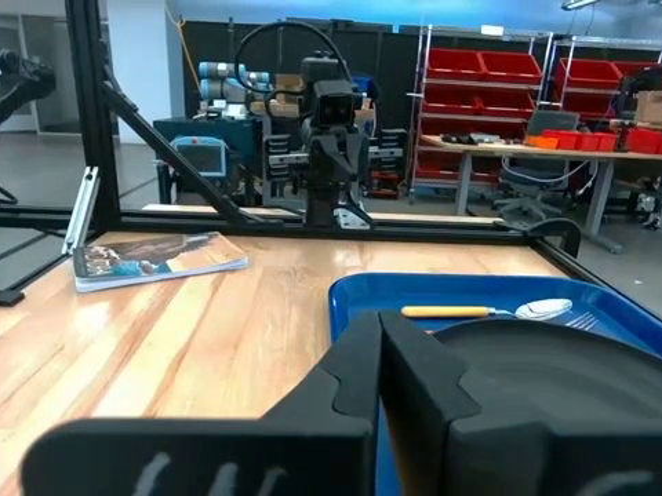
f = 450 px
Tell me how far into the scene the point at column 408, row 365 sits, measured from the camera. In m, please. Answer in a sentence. The range from the camera to the point at column 408, row 365 is 0.076 m.
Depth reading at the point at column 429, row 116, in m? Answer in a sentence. The estimated depth of the point at column 429, row 116 from the camera is 3.845 m.
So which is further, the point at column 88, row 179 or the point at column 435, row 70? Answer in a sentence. Of the point at column 88, row 179 and the point at column 435, row 70, the camera is farther from the point at column 435, row 70.
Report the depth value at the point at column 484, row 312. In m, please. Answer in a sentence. The depth of the point at column 484, row 312 is 0.501 m.
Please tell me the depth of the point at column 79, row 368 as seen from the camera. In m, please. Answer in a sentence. The point at column 79, row 368 has a depth from the camera of 0.374 m.
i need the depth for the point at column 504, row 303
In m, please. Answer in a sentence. Looking through the camera, the point at column 504, row 303 is about 0.537 m away.
